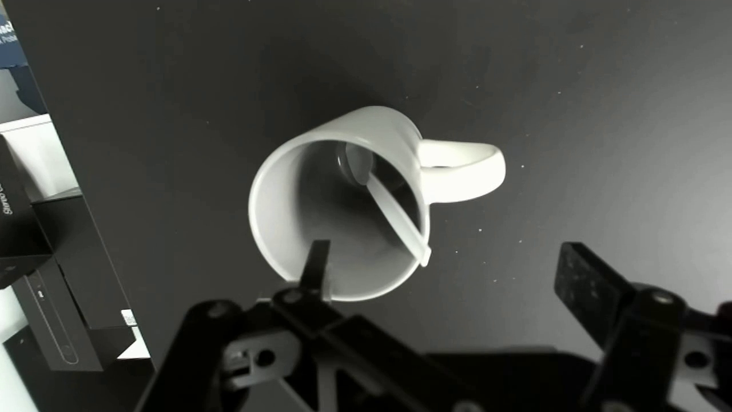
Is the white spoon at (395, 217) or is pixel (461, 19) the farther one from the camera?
pixel (461, 19)
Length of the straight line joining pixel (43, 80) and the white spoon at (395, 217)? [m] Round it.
0.32
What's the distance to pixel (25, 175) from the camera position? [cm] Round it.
62
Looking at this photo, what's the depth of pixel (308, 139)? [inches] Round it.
7
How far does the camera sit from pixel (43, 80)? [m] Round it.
0.33
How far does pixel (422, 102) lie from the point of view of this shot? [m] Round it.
0.29
